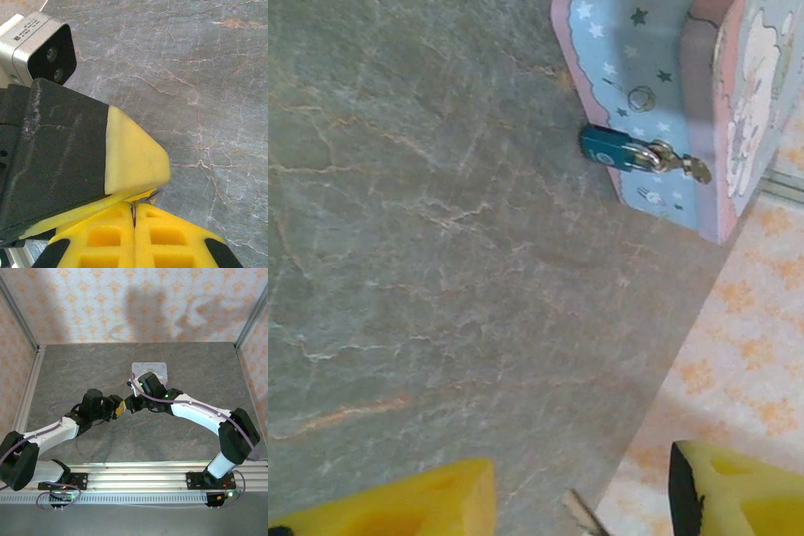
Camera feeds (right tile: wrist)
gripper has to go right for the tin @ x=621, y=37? yes
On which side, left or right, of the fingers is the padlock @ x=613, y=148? right
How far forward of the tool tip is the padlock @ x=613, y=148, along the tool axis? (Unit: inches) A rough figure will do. 8 inches
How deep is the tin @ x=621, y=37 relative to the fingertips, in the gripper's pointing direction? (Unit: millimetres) 152 millimetres
